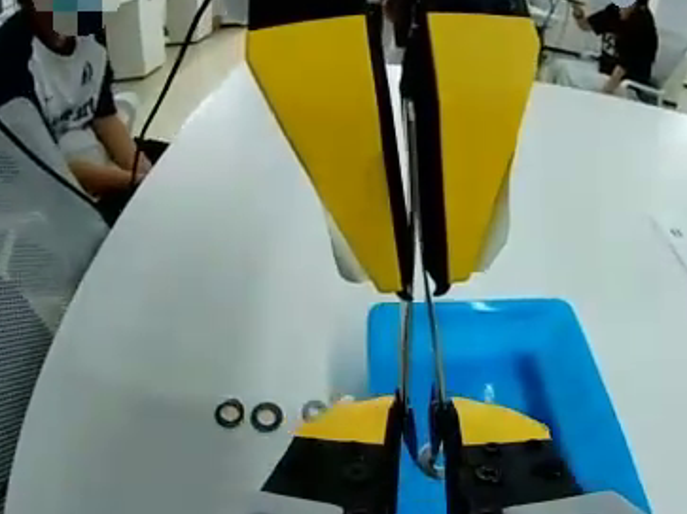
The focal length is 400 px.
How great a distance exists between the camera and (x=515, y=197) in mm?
382

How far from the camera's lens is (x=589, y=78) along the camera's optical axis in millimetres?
1616

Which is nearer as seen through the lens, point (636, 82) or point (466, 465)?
point (466, 465)

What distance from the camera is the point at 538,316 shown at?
21.9 centimetres

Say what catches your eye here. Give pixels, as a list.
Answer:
- tweezers (404, 346)

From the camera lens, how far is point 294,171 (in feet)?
1.350

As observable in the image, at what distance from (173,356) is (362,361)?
12.8 cm

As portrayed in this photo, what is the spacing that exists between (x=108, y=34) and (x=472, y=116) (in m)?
3.780

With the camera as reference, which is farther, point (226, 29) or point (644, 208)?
point (226, 29)

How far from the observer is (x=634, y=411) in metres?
0.204

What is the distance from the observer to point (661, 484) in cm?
16.1

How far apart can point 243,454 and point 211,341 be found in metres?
0.084

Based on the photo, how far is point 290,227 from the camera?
34.6cm

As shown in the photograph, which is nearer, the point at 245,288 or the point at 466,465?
the point at 466,465

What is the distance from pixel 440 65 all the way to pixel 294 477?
8.2cm

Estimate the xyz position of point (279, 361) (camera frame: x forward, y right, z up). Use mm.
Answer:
(249, -43, -67)

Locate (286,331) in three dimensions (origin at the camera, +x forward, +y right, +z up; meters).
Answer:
(0.267, -0.039, -0.050)

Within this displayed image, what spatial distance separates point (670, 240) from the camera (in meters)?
0.326
